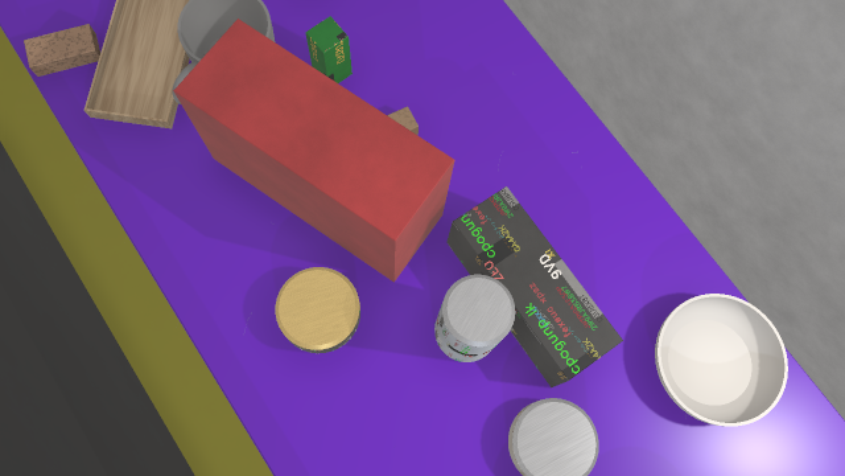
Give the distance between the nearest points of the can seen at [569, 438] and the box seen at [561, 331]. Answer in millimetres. ~13 mm
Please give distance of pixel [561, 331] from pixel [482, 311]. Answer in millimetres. ~94 mm
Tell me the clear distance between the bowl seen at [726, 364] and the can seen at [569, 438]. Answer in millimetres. ~83 mm
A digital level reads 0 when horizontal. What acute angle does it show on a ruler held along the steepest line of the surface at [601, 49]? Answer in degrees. ~90°
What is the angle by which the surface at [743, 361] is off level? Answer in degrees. ~1°
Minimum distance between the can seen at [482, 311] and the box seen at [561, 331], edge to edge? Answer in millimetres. ~6 mm
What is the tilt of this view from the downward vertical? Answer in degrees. ~17°
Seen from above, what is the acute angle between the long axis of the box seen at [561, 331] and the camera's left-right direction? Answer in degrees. ~55°
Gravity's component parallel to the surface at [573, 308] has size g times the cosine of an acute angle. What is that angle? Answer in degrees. ~90°
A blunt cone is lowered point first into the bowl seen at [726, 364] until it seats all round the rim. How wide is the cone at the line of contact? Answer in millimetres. ~127 mm
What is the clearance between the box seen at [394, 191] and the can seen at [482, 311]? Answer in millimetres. ~59 mm
